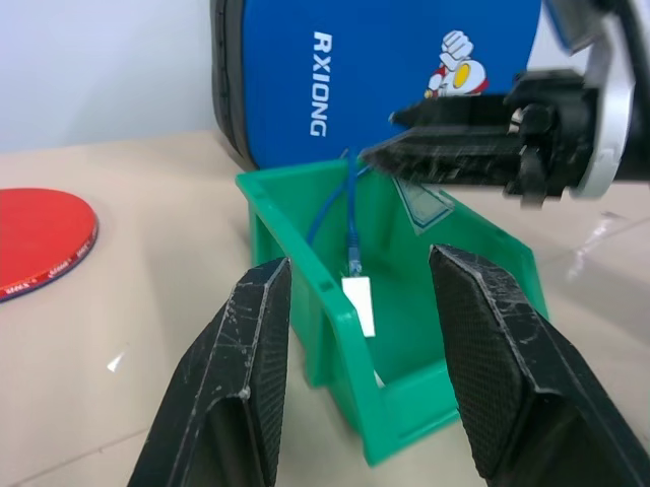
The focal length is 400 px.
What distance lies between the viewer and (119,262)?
0.31m

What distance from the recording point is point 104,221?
0.36 m

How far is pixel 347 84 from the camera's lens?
0.39 m

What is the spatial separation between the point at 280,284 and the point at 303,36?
0.33m

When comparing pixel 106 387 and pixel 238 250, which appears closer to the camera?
pixel 106 387

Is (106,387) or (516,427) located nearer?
(516,427)

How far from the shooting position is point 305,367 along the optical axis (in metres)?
0.23

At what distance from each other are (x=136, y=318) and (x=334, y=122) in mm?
262

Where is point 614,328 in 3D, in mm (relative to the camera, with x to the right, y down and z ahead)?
(201, 58, 275)

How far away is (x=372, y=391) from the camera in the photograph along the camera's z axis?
0.16 metres

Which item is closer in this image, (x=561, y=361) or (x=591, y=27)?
(x=561, y=361)

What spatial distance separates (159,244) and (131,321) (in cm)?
9.2

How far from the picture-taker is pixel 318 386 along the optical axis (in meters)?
0.22

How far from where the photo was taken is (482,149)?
0.579 feet

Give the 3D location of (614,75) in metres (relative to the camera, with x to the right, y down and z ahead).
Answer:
(0.114, -0.067, 0.156)

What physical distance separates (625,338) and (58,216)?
448 millimetres

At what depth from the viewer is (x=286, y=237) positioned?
21.3 centimetres
